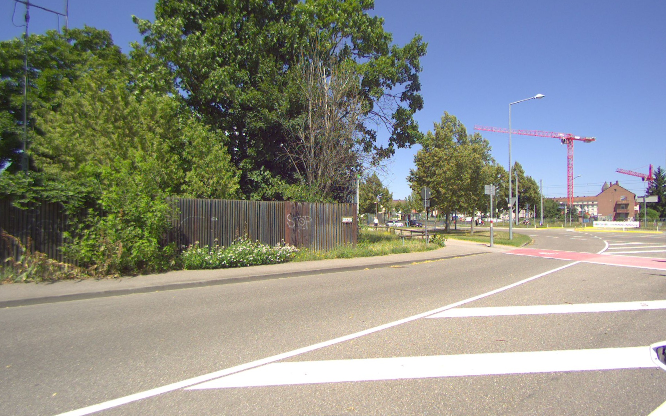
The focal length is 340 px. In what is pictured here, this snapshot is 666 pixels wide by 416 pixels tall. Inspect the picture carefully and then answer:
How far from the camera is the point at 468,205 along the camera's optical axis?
3672 cm

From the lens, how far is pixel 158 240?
990 centimetres

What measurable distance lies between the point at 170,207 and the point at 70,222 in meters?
2.30

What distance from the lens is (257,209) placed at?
11.8 metres

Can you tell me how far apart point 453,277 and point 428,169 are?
102 feet

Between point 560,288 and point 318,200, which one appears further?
point 318,200

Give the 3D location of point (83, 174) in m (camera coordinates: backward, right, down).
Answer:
(-9.08, -6.72, -0.92)

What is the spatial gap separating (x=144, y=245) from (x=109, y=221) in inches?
43.7

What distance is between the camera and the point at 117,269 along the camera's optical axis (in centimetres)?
906

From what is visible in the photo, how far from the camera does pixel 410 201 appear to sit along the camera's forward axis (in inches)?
3144

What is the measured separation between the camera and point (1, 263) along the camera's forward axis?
25.8ft

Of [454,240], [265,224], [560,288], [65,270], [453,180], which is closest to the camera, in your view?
[560,288]

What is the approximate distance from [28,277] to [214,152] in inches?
221

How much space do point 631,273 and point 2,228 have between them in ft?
50.8

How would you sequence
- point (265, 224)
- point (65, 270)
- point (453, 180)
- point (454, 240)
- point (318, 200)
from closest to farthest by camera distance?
1. point (65, 270)
2. point (265, 224)
3. point (318, 200)
4. point (454, 240)
5. point (453, 180)

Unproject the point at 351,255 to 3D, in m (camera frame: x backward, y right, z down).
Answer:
(-12.97, 0.60, 1.63)

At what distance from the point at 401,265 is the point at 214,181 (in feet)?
22.4

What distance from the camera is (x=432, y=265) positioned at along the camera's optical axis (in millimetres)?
11057

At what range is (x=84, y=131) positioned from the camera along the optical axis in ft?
33.4

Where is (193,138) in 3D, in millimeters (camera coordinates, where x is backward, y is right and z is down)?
(-11474, -4781, -2323)

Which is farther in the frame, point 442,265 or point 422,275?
point 442,265

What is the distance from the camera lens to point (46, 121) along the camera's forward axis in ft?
37.0

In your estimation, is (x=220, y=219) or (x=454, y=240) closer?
(x=220, y=219)
